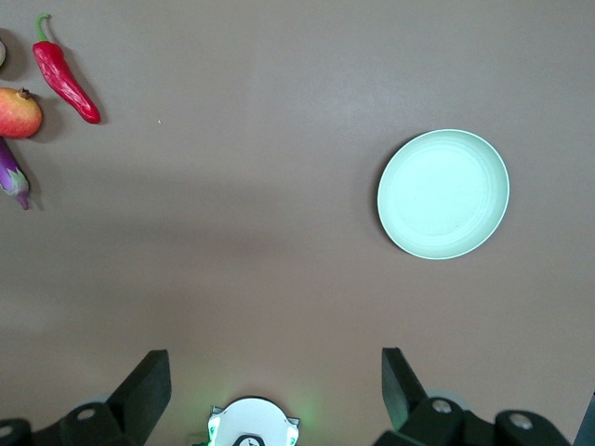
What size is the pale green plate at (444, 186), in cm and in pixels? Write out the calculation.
Physical span ≈ 22.6 cm
Edge pixels: (378, 194), (509, 194)
Span in pixels = 509 - 378 = 131 px
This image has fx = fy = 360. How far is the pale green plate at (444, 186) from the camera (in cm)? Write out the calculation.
Distance = focal length × physical span / span in pixels = 360 × 22.6 / 131 = 62.1 cm
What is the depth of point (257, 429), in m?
0.675
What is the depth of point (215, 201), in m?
0.641
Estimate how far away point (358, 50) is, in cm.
57.9
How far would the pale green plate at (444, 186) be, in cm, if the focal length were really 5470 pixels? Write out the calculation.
Distance = focal length × physical span / span in pixels = 5470 × 22.6 / 131 = 943.7 cm
